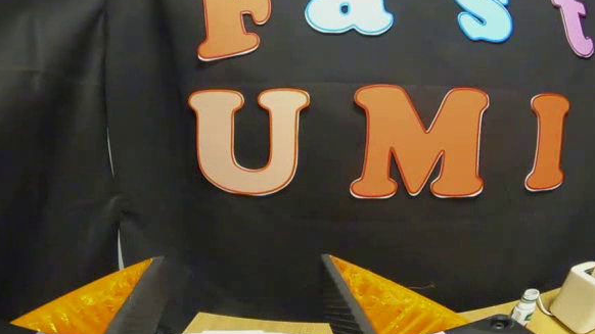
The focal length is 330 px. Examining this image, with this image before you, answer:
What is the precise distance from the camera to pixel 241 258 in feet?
3.007

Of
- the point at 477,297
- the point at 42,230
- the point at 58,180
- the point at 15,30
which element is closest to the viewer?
the point at 15,30

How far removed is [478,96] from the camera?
74.9 centimetres

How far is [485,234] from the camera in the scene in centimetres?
79.1

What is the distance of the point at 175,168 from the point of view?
946 mm

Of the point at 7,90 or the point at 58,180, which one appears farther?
the point at 58,180

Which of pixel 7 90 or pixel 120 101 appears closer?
pixel 7 90

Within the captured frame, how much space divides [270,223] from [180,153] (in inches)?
14.09

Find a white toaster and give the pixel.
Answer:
[587, 299]

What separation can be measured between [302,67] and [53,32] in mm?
692

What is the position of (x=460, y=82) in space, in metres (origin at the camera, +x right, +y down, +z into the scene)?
(0.438, -0.233, 0.759)

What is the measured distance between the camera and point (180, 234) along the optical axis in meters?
0.978

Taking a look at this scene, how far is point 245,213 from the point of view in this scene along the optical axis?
891 millimetres

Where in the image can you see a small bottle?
(525, 306)

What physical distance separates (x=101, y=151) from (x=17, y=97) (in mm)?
369

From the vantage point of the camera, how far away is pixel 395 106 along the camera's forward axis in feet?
2.557

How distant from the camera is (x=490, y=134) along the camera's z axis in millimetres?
761

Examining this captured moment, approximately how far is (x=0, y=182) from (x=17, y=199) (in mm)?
73

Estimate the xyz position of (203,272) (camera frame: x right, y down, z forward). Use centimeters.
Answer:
(-28.8, 39.8, 98.7)
